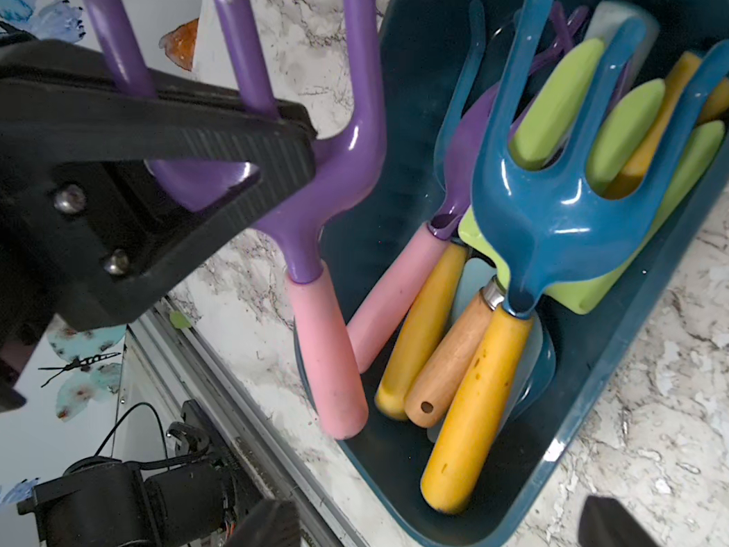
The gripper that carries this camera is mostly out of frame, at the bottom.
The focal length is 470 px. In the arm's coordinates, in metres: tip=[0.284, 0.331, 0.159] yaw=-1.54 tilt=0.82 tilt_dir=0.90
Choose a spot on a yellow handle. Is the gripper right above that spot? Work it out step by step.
Yellow handle: pixel (480, 414)
Going straight down, the gripper lands at: (649, 396)
Error right in the image ≈ -0.056 m
Error up in the image ≈ -0.006 m
Image right, in the arm's axes = (cos(yaw), sin(yaw)) = (cos(-1.54), sin(-1.54)) = (0.031, -1.000)
Image up, in the arm's axes = (-sin(yaw), cos(yaw)) = (1.000, 0.031)
Move = error right × image right + error up × image up = -0.056 × (0.031, -1.000) + (-0.006) × (1.000, 0.031) = (-0.008, 0.056) m
New position = tip + move = (0.284, 0.331) + (-0.008, 0.056) = (0.276, 0.387) m
Distance to move = √((-0.008)² + 0.056²) = 0.057 m
Lined up (within 0.02 m)? 0.057 ≥ 0.02, so no
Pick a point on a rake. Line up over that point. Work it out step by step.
Rake: pixel (330, 174)
Going straight down, the gripper lands at: (649, 396)
Error right in the image ≈ -0.042 m
Error up in the image ≈ 0.074 m
Image right, in the arm's axes = (cos(yaw), sin(yaw)) = (cos(-1.54), sin(-1.54)) = (0.031, -1.000)
Image up, in the arm's axes = (-sin(yaw), cos(yaw)) = (1.000, 0.031)
Move = error right × image right + error up × image up = -0.042 × (0.031, -1.000) + 0.074 × (1.000, 0.031) = (0.073, 0.044) m
New position = tip + move = (0.284, 0.331) + (0.073, 0.044) = (0.357, 0.375) m
Distance to move = √(0.073² + 0.044²) = 0.085 m
Already lined up (within 0.02 m)? 0.085 ≥ 0.02, so no
